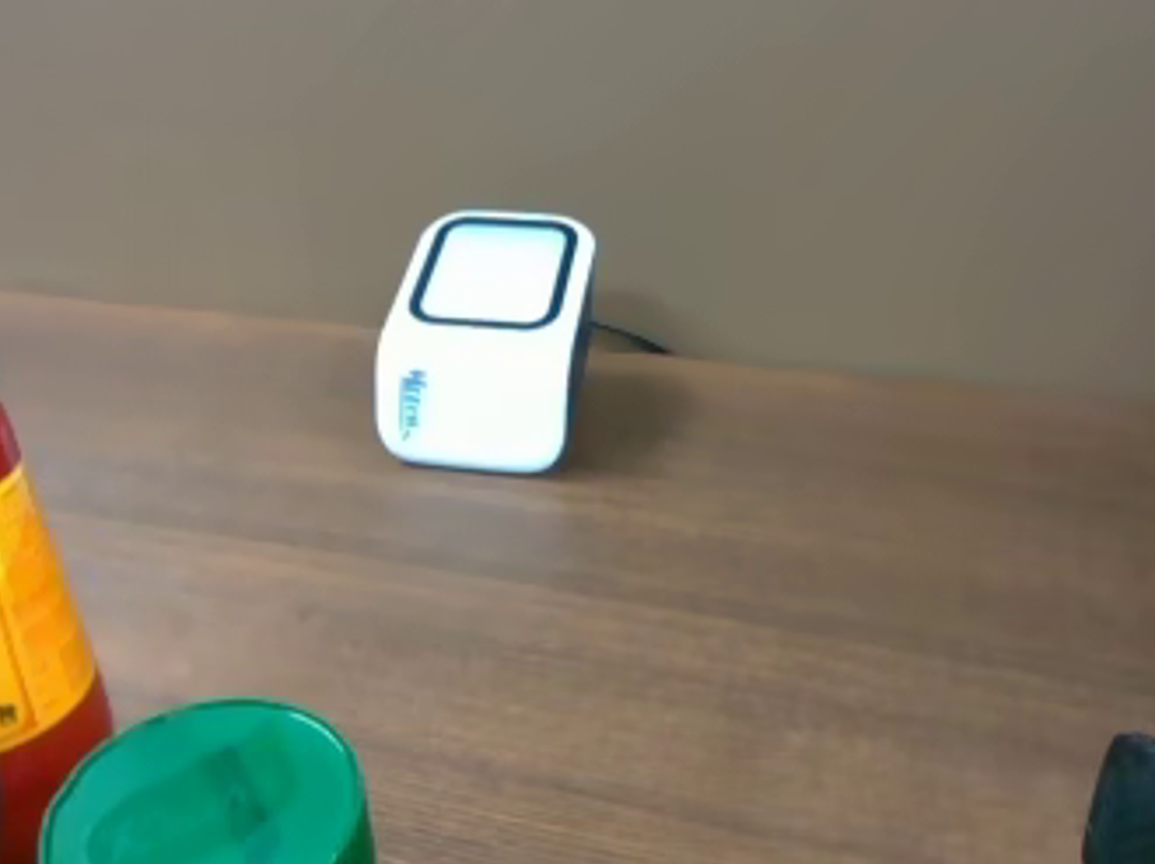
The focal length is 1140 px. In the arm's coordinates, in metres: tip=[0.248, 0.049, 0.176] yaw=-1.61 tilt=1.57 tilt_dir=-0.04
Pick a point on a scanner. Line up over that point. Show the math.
Scanner: pixel (488, 344)
Where the gripper would land: below the image
Offset right in the image: about -0.026 m
Offset up in the image: about 0.399 m
Image right, in the arm's axes = (cos(yaw), sin(yaw)) = (cos(-1.61), sin(-1.61)) = (-0.039, -0.999)
Image up, in the arm's axes = (-sin(yaw), cos(yaw)) = (0.999, -0.039)
Move = offset right * image right + offset up * image up = -0.026 * (-0.039, -0.999) + 0.399 * (0.999, -0.039) = (0.400, 0.010) m
Goal = tip + move = (0.248, 0.049) + (0.400, 0.010) = (0.648, 0.059) m
Distance to move = sqrt(0.400^2 + 0.010^2) = 0.400 m
Lined up to begin with (within 0.02 m)? 0.400 >= 0.02, so no
